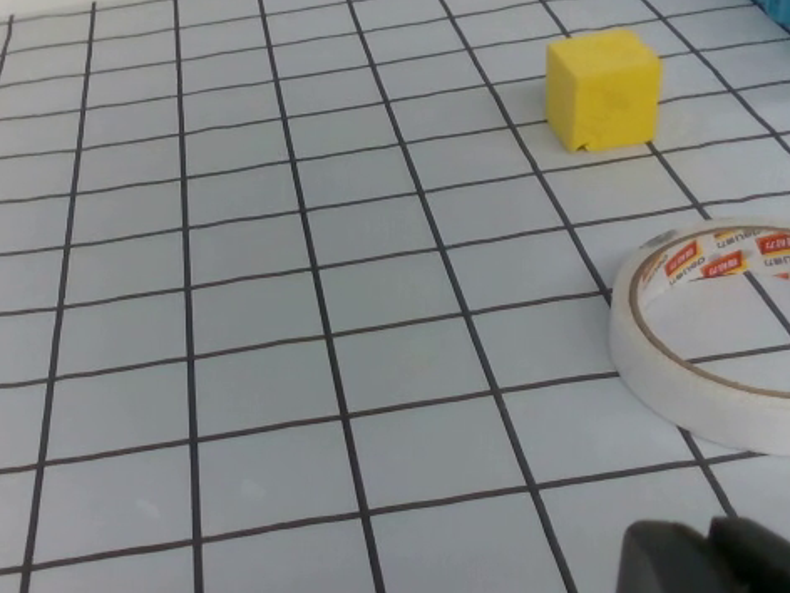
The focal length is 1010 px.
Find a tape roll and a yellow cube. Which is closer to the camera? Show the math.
Tape roll: pixel (727, 412), depth ≈ 30.9 cm
Yellow cube: pixel (603, 77), depth ≈ 43.7 cm
Depths: 30.9 < 43.7
Answer: tape roll
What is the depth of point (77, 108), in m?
0.56
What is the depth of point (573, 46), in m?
0.46
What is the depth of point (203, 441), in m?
0.34
